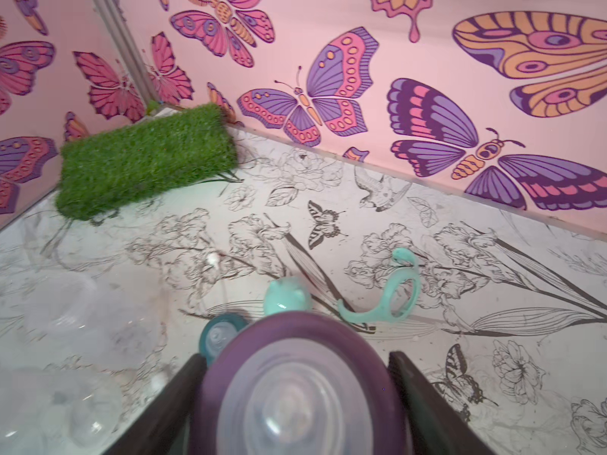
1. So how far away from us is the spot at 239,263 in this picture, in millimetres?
405 mm
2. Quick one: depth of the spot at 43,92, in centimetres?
50.9 cm
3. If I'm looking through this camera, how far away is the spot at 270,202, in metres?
0.474 m
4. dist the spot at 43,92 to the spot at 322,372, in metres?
0.757 m
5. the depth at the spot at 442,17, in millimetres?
344 mm
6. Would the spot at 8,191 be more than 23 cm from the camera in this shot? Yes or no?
yes
